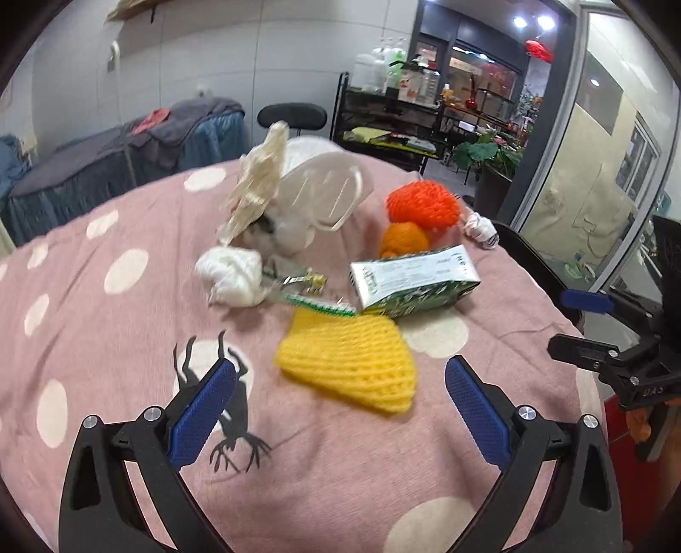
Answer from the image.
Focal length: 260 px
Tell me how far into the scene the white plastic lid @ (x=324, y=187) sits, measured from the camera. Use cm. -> 22.5
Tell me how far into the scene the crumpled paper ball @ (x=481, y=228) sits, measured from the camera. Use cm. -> 28.1
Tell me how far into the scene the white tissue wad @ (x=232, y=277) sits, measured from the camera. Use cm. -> 16.9
